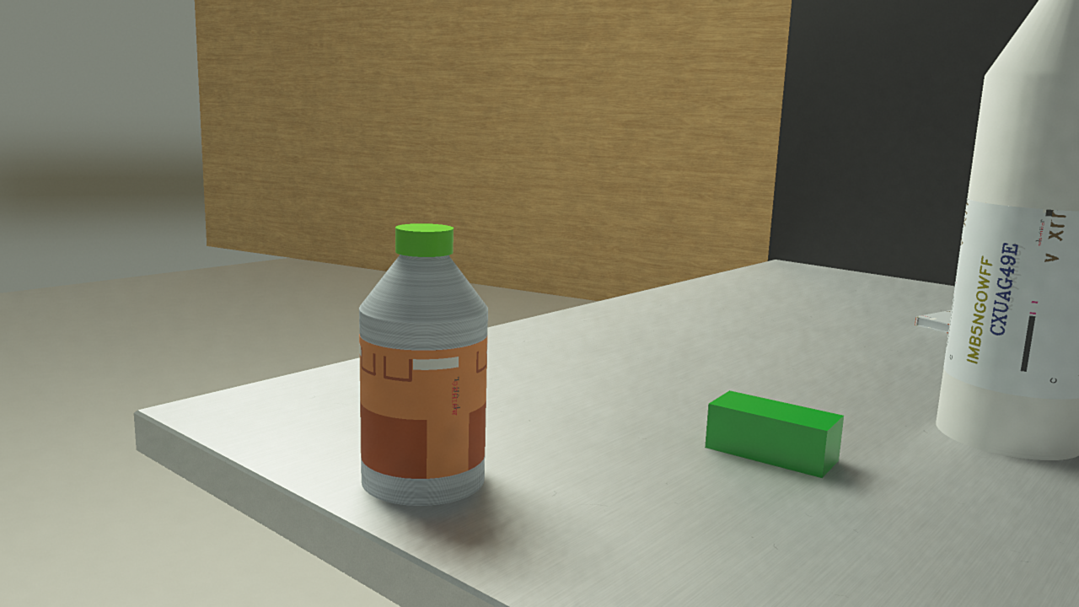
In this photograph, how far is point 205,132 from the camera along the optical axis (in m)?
5.71

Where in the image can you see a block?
(775, 432)

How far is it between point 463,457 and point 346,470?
79mm

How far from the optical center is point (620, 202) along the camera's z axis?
447.2 cm

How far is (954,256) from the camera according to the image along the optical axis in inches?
43.43

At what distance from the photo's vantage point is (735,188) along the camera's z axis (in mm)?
4188

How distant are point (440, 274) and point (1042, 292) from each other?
360 millimetres

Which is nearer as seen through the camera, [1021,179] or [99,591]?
[1021,179]

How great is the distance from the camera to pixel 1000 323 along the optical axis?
1.777 ft

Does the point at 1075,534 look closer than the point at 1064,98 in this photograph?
Yes

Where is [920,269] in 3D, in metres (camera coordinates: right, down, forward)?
(0.492, -0.044, 1.132)

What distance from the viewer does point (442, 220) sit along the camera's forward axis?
4.99 meters

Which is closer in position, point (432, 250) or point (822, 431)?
point (432, 250)

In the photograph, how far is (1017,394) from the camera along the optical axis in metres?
0.54

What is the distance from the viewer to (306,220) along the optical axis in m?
5.45

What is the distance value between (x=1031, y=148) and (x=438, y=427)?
1.248 feet

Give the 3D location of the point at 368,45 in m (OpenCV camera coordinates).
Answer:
(-0.973, -1.468, 5.004)

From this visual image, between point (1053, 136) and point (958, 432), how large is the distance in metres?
0.19
